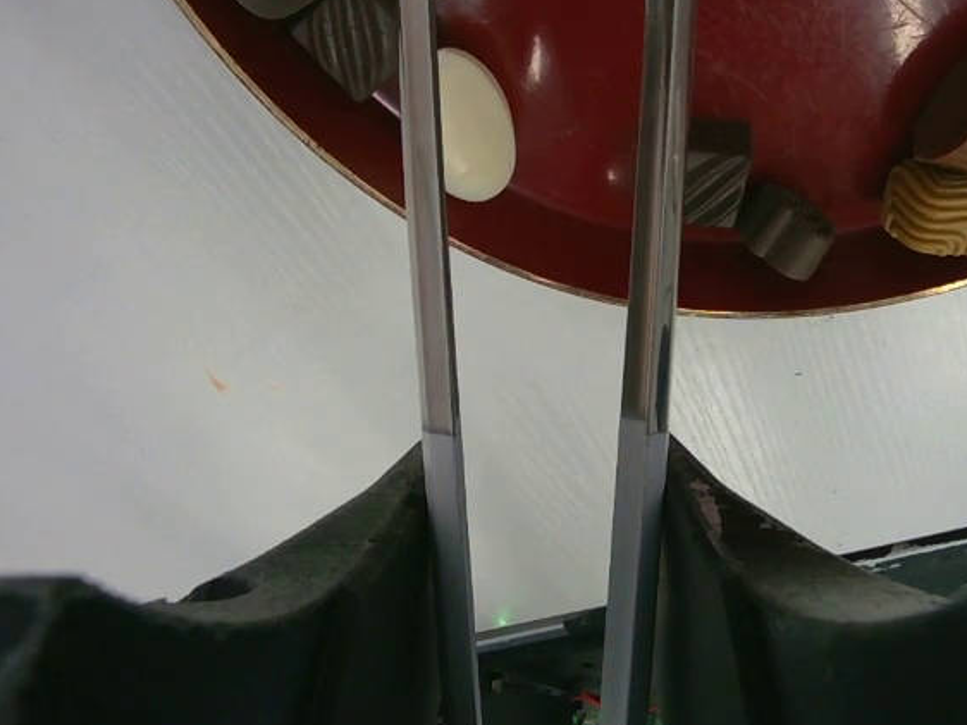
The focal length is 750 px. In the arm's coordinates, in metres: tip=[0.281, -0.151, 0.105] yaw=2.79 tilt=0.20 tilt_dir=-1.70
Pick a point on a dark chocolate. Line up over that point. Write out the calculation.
Dark chocolate: at (716, 155)
Going straight down, the gripper lands at: (564, 210)
Gap right in the picture ≈ 0.040 m
Gap up in the picture ≈ 0.023 m
Picture right, in the arm's axes = (cos(yaw), sin(yaw)) = (cos(2.79), sin(2.79)) = (-0.939, 0.344)
Picture up, in the arm's axes = (-sin(yaw), cos(yaw)) = (-0.344, -0.939)
Move = gap right · picture right + gap up · picture up = 0.040 · (-0.939, 0.344) + 0.023 · (-0.344, -0.939) = (-0.045, -0.008) m
Target = tip + move = (0.281, -0.151) + (-0.045, -0.008) = (0.236, -0.159) m
Length of the move = √((-0.045)² + (-0.008)²) = 0.046 m
Lined up before the move (within 0.02 m)? 0.046 ≥ 0.02, so no
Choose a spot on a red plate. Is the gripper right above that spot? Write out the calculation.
Red plate: at (849, 9)
Going straight down, the gripper lands at: (564, 210)
Gap right in the picture ≈ 0.071 m
Gap up in the picture ≈ 0.057 m
Picture right, in the arm's axes = (cos(yaw), sin(yaw)) = (cos(2.79), sin(2.79)) = (-0.939, 0.344)
Picture up, in the arm's axes = (-sin(yaw), cos(yaw)) = (-0.344, -0.939)
Move = gap right · picture right + gap up · picture up = 0.071 · (-0.939, 0.344) + 0.057 · (-0.344, -0.939) = (-0.086, -0.029) m
Target = tip + move = (0.281, -0.151) + (-0.086, -0.029) = (0.195, -0.180) m
Length of the move = √((-0.086)² + (-0.029)²) = 0.091 m
Lined up (within 0.02 m)? 0.091 ≥ 0.02, so no
